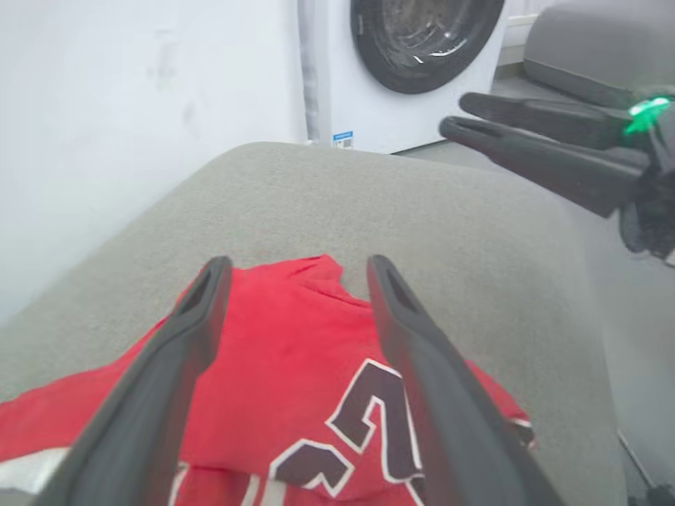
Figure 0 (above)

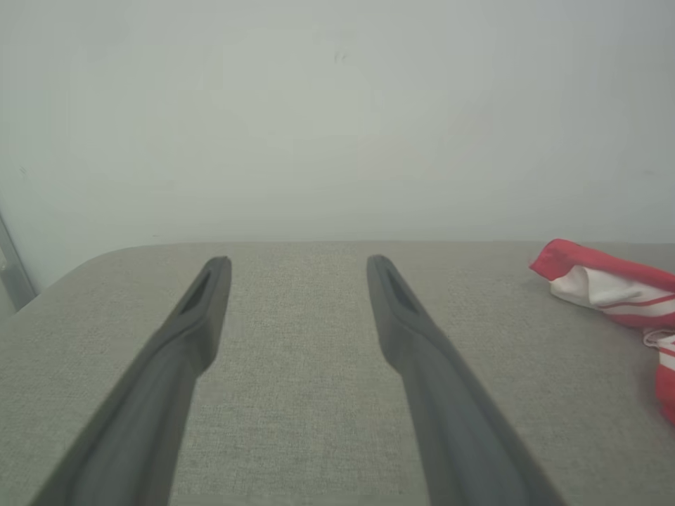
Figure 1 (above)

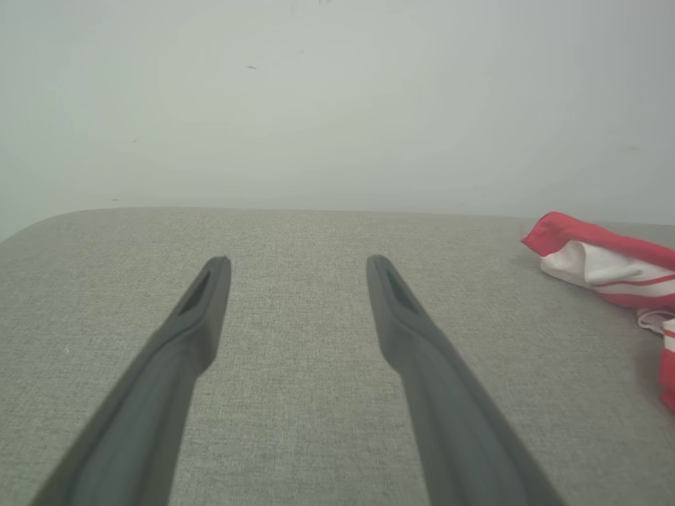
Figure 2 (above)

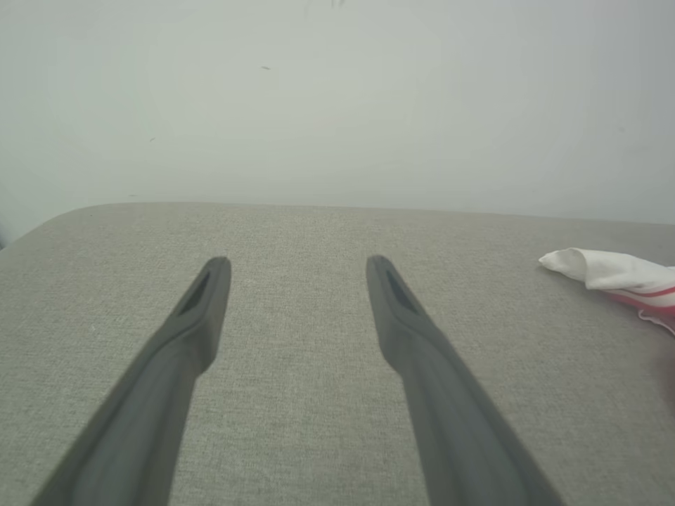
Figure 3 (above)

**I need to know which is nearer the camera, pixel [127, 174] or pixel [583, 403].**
pixel [583, 403]

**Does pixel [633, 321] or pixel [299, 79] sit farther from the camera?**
pixel [299, 79]

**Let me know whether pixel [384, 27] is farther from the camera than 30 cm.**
yes

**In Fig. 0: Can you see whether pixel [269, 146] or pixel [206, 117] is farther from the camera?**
pixel [206, 117]

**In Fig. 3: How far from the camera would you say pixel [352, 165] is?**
60.7 cm

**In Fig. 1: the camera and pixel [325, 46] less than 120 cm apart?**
yes

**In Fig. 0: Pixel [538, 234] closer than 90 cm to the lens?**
yes

